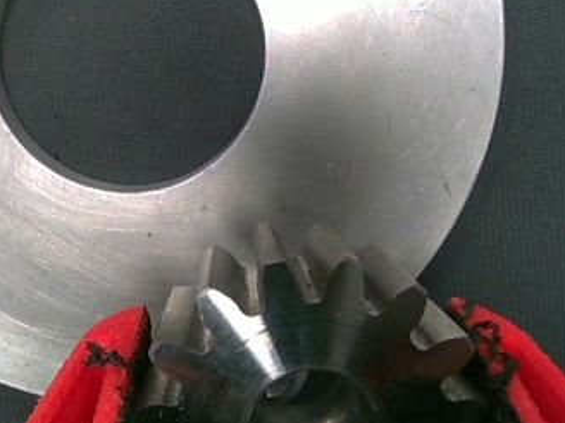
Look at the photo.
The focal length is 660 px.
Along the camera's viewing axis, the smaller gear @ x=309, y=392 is 8.9 centimetres out.
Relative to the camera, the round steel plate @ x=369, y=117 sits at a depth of 12.2 centimetres.
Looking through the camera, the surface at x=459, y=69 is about 12.1 centimetres away.
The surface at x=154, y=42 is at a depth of 12.1 centimetres.
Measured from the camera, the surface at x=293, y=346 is 7.7 centimetres away.
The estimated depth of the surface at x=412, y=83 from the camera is 12.1 centimetres.
